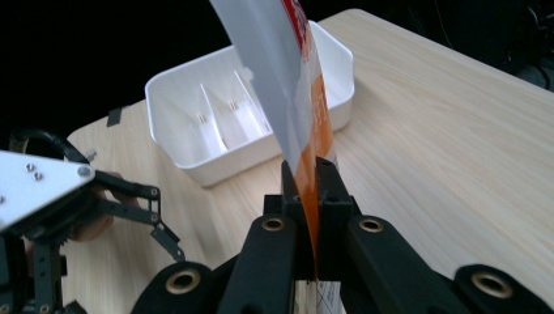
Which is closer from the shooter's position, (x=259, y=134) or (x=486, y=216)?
(x=486, y=216)

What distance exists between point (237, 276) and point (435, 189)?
289mm

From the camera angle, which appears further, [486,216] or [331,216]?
[486,216]

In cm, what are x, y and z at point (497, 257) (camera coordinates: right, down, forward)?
(18.5, 8.4, 23.6)

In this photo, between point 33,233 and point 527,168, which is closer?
point 33,233

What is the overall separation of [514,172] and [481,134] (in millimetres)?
56

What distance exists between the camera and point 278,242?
6.5 centimetres

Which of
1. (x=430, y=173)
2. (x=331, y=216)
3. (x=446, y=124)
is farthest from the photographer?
(x=446, y=124)

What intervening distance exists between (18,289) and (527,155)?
458 mm

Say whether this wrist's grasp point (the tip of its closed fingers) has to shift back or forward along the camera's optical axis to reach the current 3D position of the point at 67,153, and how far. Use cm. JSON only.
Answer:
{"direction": "forward", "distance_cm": 8.4}

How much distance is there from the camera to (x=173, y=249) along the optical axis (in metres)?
0.237

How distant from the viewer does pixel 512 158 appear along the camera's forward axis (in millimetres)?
292

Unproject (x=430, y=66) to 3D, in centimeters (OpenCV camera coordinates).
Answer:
(22.7, -13.3, 41.6)

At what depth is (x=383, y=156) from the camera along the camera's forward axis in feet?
1.076

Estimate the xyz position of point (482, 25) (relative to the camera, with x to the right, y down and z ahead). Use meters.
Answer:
(0.814, -0.518, 1.112)

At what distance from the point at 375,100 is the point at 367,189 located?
0.150 m

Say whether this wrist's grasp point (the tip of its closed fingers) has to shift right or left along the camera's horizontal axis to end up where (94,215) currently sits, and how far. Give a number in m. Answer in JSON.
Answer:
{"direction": "left", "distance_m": 0.156}

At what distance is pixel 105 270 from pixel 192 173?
0.459 ft

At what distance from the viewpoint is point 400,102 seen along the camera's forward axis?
37.9 centimetres

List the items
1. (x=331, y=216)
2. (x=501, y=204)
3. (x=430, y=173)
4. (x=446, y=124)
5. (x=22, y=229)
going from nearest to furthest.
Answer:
(x=331, y=216)
(x=22, y=229)
(x=501, y=204)
(x=430, y=173)
(x=446, y=124)

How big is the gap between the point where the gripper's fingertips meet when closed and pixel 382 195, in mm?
211

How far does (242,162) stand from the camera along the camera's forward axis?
336mm

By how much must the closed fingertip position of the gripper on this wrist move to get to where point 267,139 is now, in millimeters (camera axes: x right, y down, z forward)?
(-19, -26, 207)

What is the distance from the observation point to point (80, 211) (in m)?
0.219

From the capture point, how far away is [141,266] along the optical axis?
299 mm

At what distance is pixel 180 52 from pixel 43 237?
876 mm

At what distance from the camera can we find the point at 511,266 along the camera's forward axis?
23.0cm
